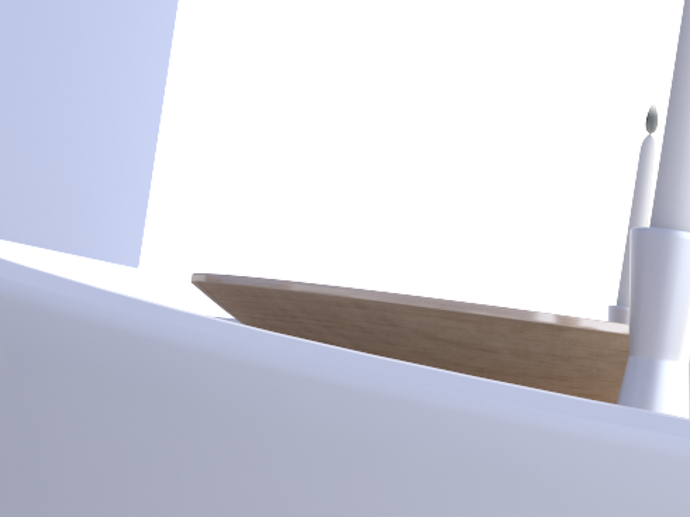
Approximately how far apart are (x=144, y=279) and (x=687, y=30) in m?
1.98

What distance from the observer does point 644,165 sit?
1310 mm

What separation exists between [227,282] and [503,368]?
19 cm

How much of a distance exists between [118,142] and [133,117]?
0.36ft

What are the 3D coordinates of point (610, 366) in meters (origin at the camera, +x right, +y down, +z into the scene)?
(0.16, 0.06, 0.74)

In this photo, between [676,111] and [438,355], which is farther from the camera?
[438,355]

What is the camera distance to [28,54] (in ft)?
9.50

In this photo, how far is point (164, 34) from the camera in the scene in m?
3.68

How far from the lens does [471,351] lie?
0.75 metres

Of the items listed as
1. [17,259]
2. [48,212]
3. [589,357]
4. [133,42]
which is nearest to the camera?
[589,357]

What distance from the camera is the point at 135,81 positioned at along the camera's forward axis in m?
3.52

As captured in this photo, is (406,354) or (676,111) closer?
(676,111)

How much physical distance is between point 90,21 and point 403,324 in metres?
2.61

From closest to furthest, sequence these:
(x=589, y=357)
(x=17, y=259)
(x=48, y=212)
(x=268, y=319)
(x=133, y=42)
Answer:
(x=589, y=357) < (x=268, y=319) < (x=17, y=259) < (x=48, y=212) < (x=133, y=42)

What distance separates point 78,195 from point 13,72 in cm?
48

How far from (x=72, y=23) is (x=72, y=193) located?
1.38ft

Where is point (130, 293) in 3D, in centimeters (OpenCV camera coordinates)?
(-40, 7, 240)

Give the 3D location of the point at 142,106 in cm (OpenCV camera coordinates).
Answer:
(-56, -43, 359)

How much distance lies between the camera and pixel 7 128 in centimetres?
284

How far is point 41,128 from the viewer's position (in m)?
3.00

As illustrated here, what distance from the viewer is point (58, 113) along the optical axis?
3079 mm

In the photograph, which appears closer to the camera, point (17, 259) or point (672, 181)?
point (672, 181)

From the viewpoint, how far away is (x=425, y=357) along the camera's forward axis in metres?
0.77
